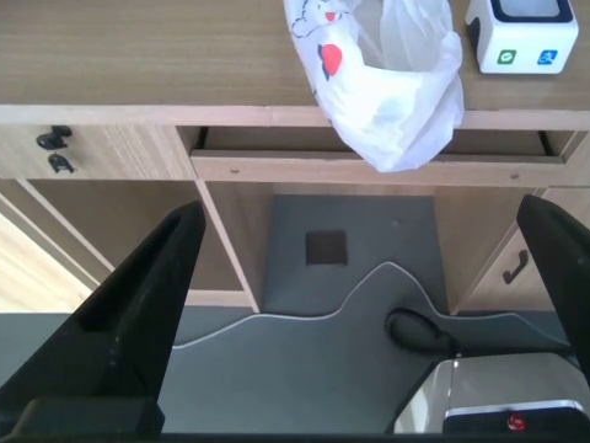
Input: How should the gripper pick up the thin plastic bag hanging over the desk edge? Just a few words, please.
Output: Gently, by its gathered top.
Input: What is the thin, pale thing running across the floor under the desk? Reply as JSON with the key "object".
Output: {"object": "cable"}
Input: Estimate the camera's range to the drawer at [285, 167]. Answer in a sentence.
Output: The camera is separated from the drawer at [285, 167] by 21.5in.
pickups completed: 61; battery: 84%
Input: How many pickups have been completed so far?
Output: So far, 61 pickups have been completed.
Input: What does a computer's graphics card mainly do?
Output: It mainly processes and renders the images shown on the screen.
Input: How much farther from the viewer is the spot at pixel [302, 275] than the spot at pixel [135, 346]? Answer in a sentence.
Output: Taking the spot at pixel [135, 346] as the reference, the spot at pixel [302, 275] is farther away by 40.0in.
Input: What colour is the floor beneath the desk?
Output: The floor is grey.
Input: How far into the scene is the bag at [384, 74], counting from the camera? Answer in a sentence.
Output: Relative to the camera, the bag at [384, 74] sits at a depth of 12.5in.
Input: Can you tell how far the spot at pixel [149, 20] is from the camera? Answer in a sentence.
Output: Along the camera's viewing axis, the spot at pixel [149, 20] is 21.7in out.
